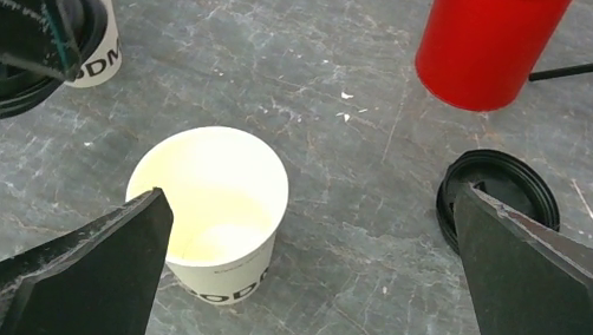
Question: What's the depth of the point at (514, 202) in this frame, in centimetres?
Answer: About 39.4 cm from the camera.

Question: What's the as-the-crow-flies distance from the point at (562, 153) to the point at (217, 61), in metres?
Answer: Close to 0.326 m.

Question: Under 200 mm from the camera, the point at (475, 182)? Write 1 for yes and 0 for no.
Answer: 0

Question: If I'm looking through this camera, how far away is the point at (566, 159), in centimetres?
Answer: Roughly 43.7 cm from the viewpoint.

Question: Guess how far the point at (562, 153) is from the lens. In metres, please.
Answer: 0.441 m.

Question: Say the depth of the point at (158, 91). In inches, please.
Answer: 18.3 in or so.

